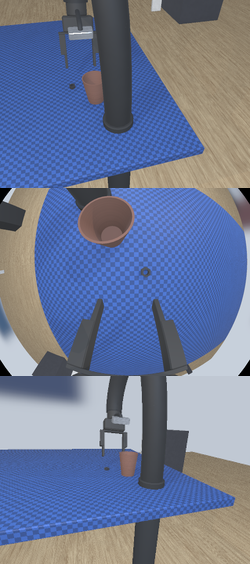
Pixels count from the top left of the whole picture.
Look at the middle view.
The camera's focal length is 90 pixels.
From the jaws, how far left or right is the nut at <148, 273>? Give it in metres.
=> It comes to 0.043m right.
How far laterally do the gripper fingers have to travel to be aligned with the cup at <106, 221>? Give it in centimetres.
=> Probably 4.3cm left.
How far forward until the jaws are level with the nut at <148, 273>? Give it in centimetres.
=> 5.8cm.
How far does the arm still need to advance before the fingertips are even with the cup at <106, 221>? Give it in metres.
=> 0.067m ahead.
